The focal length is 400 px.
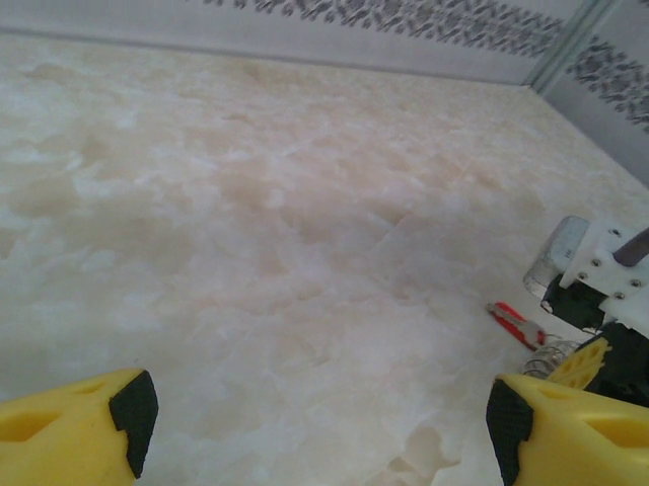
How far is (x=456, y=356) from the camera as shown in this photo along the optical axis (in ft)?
0.90

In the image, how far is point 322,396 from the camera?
22.7 cm

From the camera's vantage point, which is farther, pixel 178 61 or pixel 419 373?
pixel 178 61

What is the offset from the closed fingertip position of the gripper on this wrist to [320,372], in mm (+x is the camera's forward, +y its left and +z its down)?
(142, -1, 40)

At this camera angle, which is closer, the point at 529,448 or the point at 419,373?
the point at 529,448

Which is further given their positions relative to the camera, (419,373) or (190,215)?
(190,215)

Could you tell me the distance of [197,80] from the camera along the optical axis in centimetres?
39.0

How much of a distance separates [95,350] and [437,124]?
0.45 meters

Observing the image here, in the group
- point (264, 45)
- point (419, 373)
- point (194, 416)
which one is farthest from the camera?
point (264, 45)

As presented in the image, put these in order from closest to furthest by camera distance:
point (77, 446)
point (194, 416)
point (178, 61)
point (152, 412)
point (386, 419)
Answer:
1. point (77, 446)
2. point (152, 412)
3. point (194, 416)
4. point (386, 419)
5. point (178, 61)

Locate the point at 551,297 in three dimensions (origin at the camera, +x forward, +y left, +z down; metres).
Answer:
(0.172, -0.101, 0.022)

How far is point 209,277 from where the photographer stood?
0.829 feet

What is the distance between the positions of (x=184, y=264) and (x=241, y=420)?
10.3cm

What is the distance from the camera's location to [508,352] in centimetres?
29.3

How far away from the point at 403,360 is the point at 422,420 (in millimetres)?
38

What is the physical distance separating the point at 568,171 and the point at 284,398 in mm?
516

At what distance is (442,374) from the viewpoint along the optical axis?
0.26 metres

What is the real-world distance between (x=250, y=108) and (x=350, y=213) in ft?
0.49

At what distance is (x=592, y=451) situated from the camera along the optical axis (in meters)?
0.06

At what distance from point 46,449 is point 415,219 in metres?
0.33

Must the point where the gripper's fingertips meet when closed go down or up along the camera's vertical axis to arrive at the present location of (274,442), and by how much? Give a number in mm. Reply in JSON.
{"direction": "down", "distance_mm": 66}

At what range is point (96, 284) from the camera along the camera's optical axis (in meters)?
0.23

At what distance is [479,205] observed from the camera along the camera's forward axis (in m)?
0.41

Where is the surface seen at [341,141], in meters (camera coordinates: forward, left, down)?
(0.402, -0.024, -0.106)

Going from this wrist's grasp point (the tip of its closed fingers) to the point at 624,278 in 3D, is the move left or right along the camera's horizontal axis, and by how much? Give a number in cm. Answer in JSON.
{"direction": "right", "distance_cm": 11.7}

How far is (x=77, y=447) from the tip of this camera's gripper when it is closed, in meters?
0.05

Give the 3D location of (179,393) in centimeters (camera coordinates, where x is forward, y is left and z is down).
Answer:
(20.4, 7.1, 7.6)
